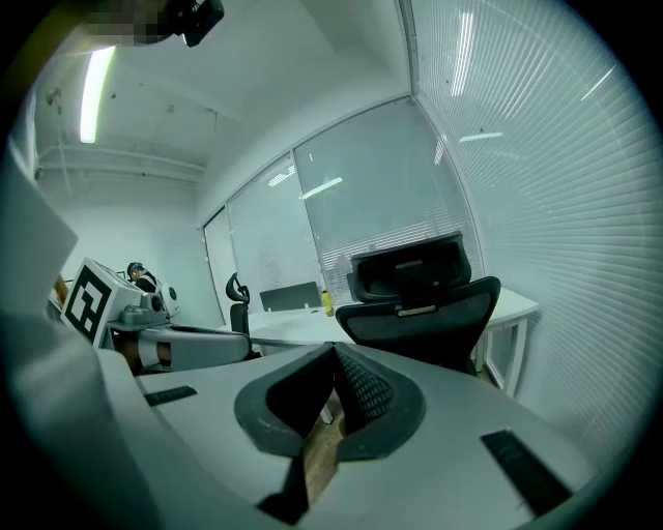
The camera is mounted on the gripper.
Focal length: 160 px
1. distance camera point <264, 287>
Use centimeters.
170.2 cm.
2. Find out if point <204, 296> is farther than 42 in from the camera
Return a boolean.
True
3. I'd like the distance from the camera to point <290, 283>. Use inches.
60.5 in.
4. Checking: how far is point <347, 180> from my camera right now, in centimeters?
121.8 cm.
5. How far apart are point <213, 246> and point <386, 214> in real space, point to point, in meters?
2.612 m.
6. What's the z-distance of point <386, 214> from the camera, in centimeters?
112.3 cm.
